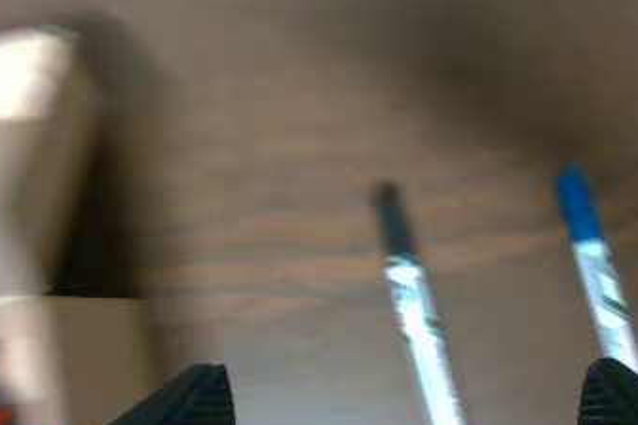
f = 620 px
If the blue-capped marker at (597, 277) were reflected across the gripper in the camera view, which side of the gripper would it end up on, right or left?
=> left
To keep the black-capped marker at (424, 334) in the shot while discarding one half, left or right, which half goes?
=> left
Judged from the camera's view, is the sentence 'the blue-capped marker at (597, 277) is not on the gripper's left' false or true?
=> true
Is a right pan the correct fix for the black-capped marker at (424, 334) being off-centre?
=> yes
